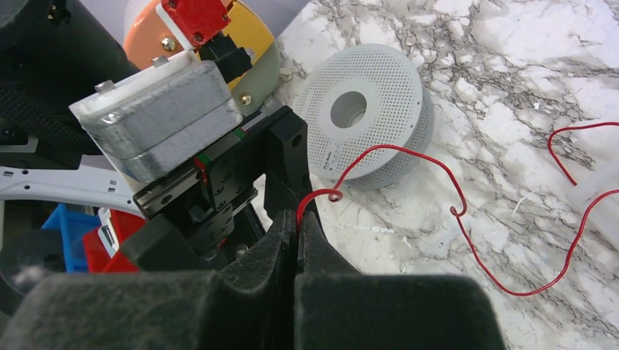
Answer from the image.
I'd like the distance from the camera to point (130, 27).
A: 9.5 inches B: 5.3 inches C: 30.5 inches D: 17.1 inches
D

camera to point (360, 86) distance pls
A: 16.9 inches B: 8.9 inches
A

Looking at this photo, what's the depth of point (506, 205)?
A: 14.1 inches B: 34.3 inches C: 22.0 inches
A

What's the camera depth reading for point (460, 98)?
A: 31.5 inches B: 16.5 inches
B

How far does the camera sit from point (55, 156)?
A: 4.1 inches B: 7.9 inches
B

How much distance separates the camera from point (576, 215)?
A: 12.7 inches B: 18.6 inches
A

How far away from the viewer does point (536, 50) sit?
A: 27.4 inches B: 15.2 inches
B

